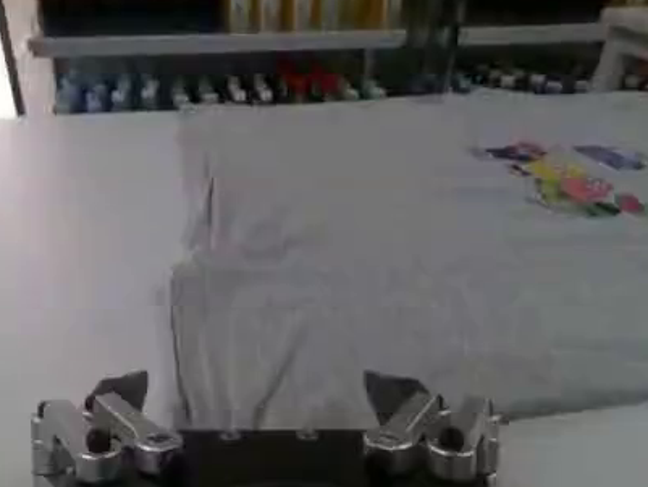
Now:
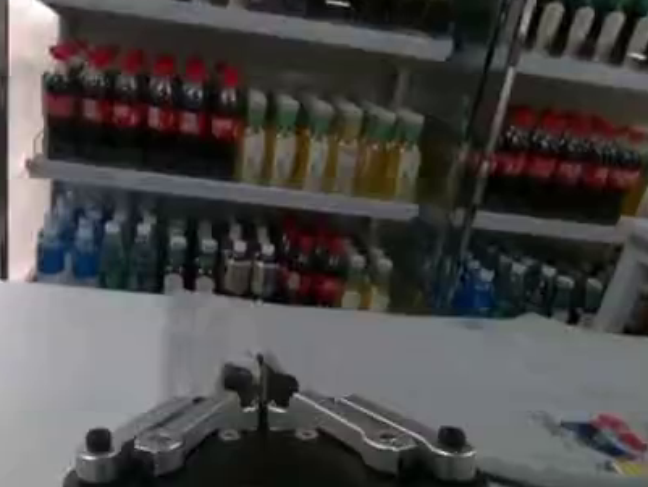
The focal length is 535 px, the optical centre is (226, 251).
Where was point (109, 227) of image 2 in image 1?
[115, 96]
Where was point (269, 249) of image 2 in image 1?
[267, 95]
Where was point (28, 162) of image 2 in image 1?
[29, 43]
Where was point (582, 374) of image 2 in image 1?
[515, 123]
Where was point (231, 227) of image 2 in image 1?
[229, 79]
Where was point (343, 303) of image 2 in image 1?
hidden
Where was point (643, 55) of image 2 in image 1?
out of view
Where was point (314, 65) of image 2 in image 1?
out of view
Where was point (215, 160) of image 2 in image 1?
[204, 15]
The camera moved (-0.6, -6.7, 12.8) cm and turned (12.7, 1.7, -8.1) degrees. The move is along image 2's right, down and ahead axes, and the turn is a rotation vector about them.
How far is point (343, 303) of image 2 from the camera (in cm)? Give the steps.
Match in image 1: hidden, so can't triangulate
Depth ≈ 130.8 cm
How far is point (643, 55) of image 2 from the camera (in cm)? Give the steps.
Match in image 1: out of view, so can't triangulate
Depth ≈ 122.6 cm
